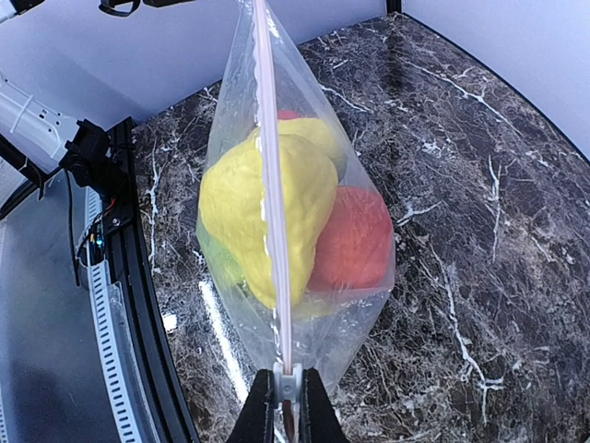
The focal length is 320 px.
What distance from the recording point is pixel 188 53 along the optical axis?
1.938 ft

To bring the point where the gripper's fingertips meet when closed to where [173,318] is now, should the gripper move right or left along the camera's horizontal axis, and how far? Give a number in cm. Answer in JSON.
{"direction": "left", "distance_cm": 15.4}

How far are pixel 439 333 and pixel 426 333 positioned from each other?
0.61 inches

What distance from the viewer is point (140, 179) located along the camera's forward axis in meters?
0.541

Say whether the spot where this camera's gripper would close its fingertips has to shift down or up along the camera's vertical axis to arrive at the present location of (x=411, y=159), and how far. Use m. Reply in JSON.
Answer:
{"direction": "up", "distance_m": 0.143}

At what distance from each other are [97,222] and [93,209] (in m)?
0.043

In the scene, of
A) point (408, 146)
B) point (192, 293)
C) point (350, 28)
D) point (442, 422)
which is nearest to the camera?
point (442, 422)

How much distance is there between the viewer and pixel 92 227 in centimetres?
51.1

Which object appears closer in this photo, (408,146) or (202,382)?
(202,382)

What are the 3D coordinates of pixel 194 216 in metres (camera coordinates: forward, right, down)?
(0.468, -0.141, -0.008)

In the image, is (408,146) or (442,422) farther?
(408,146)

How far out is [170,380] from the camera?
359 millimetres

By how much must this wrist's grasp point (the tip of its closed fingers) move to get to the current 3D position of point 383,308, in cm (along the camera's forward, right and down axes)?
(25.2, 11.1, 4.8)

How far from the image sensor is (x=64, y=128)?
387 millimetres

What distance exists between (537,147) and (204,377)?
595 millimetres

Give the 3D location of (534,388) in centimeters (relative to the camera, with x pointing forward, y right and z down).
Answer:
(25.1, 28.7, 19.2)

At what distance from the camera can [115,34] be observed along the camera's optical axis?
48.8 centimetres

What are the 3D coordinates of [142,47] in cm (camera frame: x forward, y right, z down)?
(53.5, -29.6, -35.8)

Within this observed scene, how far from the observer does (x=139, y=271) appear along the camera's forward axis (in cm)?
44.4

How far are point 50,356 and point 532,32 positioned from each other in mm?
1003

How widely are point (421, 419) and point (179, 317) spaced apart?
328 millimetres

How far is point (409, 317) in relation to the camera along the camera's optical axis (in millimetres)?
334

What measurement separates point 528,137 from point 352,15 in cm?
50.1

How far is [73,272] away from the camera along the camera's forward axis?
47.5 centimetres

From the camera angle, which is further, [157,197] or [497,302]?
[157,197]

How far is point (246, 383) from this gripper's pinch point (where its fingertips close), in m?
0.285

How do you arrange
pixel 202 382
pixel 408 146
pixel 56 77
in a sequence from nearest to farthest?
pixel 202 382, pixel 408 146, pixel 56 77
